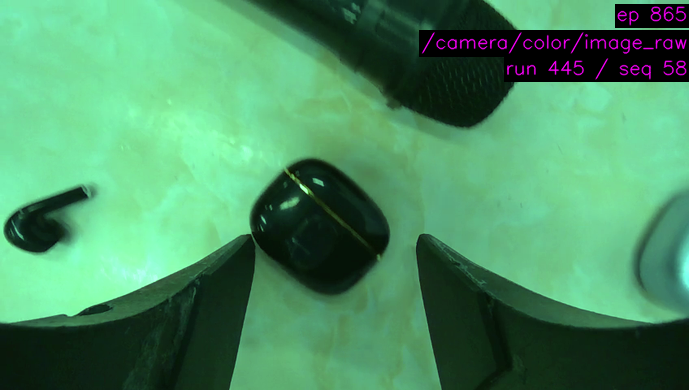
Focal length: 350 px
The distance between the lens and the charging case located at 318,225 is thirteen centimetres.
